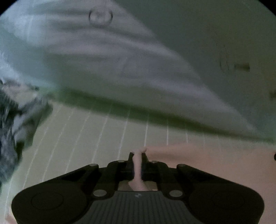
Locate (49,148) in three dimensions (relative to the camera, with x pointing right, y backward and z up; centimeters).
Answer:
(-15.1, -18.5, -4.3)

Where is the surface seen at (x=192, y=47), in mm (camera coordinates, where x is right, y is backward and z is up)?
(65, -120, 90)

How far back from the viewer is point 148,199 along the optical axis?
55 millimetres

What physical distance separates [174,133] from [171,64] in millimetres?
124

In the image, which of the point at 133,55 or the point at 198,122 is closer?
the point at 133,55

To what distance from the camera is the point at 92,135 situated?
0.21 meters

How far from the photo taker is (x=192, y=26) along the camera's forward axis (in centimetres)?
9.9

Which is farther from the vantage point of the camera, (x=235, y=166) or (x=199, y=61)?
(x=235, y=166)

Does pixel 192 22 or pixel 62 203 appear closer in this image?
pixel 62 203

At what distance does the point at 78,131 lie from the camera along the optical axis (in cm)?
21.1

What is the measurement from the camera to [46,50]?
0.450ft

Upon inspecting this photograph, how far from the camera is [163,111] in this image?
217mm

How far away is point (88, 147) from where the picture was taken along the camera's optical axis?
0.20 metres

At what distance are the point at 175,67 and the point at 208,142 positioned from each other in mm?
153

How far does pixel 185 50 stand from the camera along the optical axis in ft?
0.41

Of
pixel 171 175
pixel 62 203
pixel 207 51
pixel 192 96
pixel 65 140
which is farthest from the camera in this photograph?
pixel 65 140

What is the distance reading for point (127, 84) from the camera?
0.577 feet

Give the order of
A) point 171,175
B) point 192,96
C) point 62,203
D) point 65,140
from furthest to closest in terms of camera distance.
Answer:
point 65,140, point 192,96, point 171,175, point 62,203

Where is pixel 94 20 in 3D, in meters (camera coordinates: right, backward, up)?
(-0.048, -0.107, 0.118)

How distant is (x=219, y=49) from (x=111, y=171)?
170mm

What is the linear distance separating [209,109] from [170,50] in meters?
0.12

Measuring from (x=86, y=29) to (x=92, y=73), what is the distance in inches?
2.68

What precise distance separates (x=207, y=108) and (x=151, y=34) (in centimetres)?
13.9
